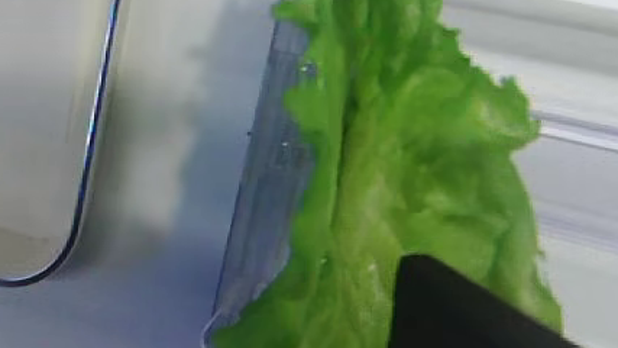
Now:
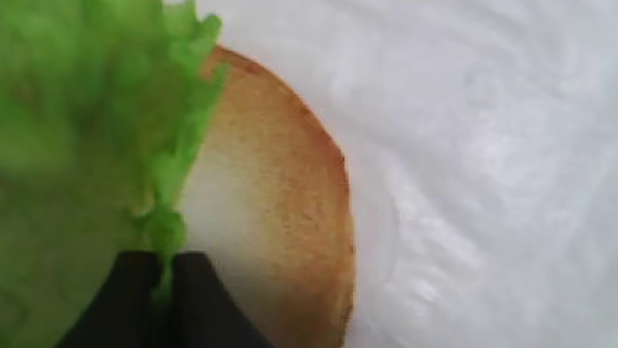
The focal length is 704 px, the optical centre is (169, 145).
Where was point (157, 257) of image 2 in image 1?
on the gripper
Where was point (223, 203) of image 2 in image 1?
out of view
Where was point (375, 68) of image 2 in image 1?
out of view
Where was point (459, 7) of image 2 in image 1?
out of view
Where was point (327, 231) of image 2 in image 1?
out of view
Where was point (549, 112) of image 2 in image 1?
out of view
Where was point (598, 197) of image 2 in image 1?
out of view
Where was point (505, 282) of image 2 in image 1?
out of view
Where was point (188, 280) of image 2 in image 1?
on the gripper
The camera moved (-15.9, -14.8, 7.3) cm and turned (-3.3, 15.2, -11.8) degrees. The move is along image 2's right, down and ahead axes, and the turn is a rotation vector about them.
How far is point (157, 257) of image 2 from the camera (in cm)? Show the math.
Match in image 1: it moves with the camera, so can't triangulate
Estimated depth ≈ 11.7 cm
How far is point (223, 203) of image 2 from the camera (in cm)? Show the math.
Match in image 1: out of view, so can't triangulate
Estimated depth ≈ 13.9 cm
